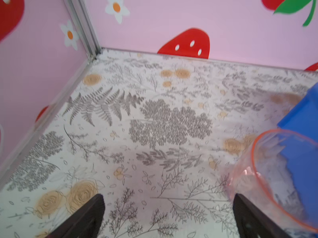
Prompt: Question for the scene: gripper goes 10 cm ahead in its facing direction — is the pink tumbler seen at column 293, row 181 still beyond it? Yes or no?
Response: No.

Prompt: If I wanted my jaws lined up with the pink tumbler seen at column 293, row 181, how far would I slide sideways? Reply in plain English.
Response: The horizontal offset in the image from the tool tip to the pink tumbler seen at column 293, row 181 is 0.182 m right.

